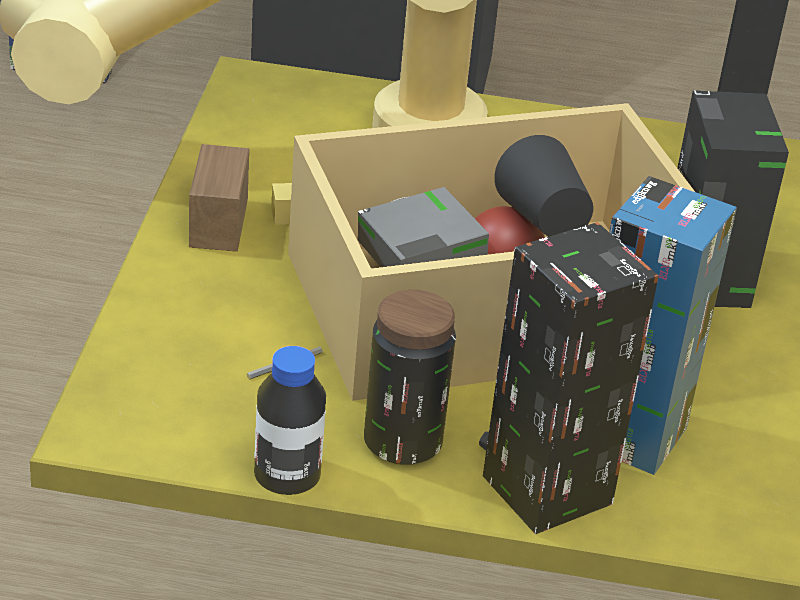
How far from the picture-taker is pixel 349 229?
1.423 m

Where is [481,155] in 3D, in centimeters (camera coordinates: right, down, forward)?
(7.0, -12.4, 158.3)

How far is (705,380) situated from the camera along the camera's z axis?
150.2 centimetres

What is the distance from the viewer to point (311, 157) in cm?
150.0

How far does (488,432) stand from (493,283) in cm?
11.4

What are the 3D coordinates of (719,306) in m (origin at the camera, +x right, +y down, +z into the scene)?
(0.273, 0.006, 1.582)

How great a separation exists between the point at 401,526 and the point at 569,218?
30.3cm

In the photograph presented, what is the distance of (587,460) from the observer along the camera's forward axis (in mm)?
1324

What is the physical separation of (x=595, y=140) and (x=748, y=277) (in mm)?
179

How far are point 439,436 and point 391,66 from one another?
1.897 metres

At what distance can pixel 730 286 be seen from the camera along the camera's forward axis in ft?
5.150

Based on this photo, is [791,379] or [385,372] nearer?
[385,372]

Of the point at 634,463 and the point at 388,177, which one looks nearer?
the point at 634,463

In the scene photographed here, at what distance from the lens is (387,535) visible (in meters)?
1.356

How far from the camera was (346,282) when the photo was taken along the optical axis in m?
1.420

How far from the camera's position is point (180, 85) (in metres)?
3.513

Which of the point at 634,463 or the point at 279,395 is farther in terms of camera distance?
the point at 634,463
